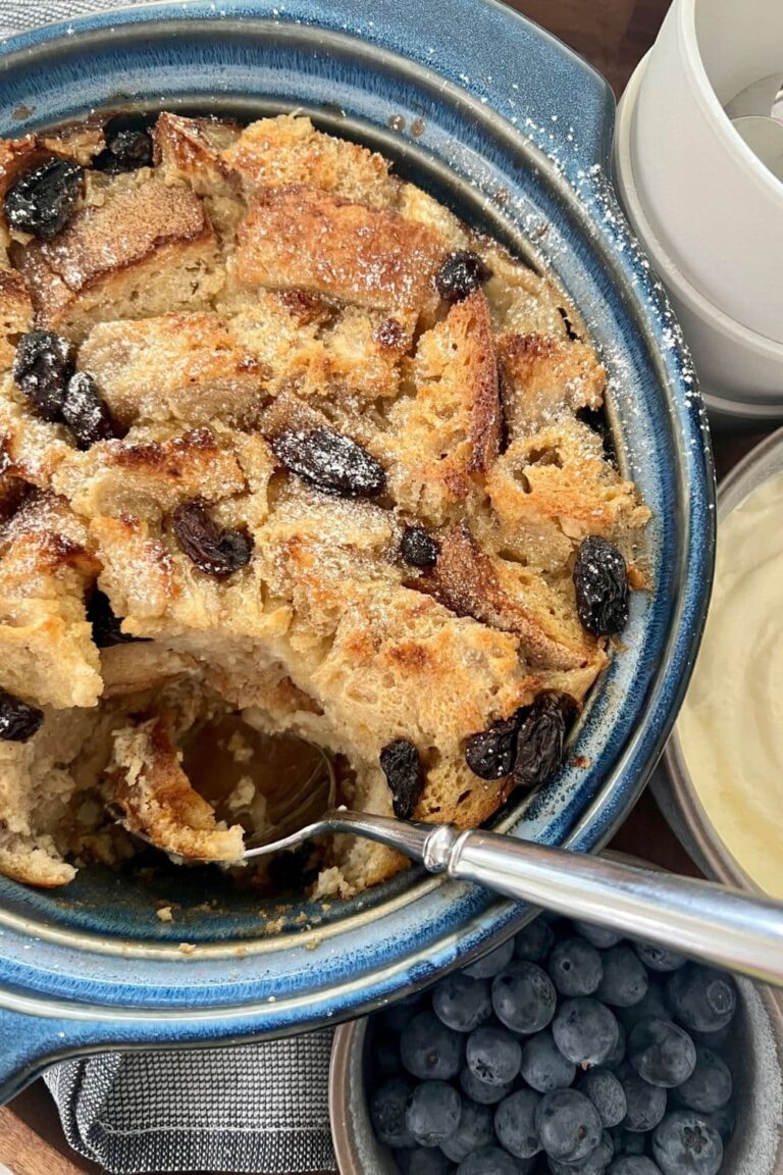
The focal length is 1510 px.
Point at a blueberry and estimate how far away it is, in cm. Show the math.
Position in the image: (518, 1123)
Opposite edges: (518, 1090), (519, 1158)
Apparent size = sqrt((519 - 518)**2 + (1158 - 1090)**2) = 68 px
Real size ~ 1.6 cm
Depth = focal length * real size / apparent size = 1510 * 1.6 / 68 = 35.5 cm
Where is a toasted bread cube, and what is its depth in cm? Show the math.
Position in the image: (449, 415)
Opposite edges: (425, 516), (477, 291)
Apparent size = sqrt((477 - 425)**2 + (516 - 291)**2) = 231 px
Real size ~ 4.9 cm
Depth = focal length * real size / apparent size = 1510 * 4.9 / 231 = 32.0 cm
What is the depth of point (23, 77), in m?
0.330
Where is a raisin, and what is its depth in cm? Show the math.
Position in the image: (330, 462)
Opposite edges: (272, 438), (385, 486)
Apparent size = sqrt((385 - 272)**2 + (486 - 438)**2) = 123 px
Real size ~ 2.6 cm
Depth = focal length * real size / apparent size = 1510 * 2.6 / 123 = 31.9 cm
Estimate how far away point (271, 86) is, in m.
0.336
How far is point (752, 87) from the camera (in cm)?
35.8
